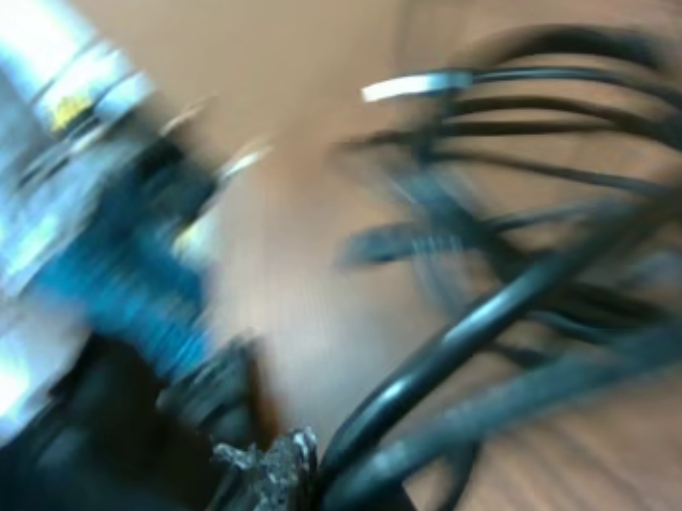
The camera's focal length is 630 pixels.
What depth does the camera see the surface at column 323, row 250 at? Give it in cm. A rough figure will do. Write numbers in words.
Fifty-eight centimetres.
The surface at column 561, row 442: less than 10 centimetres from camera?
No.
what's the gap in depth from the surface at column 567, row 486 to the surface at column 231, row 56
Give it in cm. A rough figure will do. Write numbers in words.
Fifty-six centimetres.
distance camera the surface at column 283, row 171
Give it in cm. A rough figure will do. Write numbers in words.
Seventy-seven centimetres.
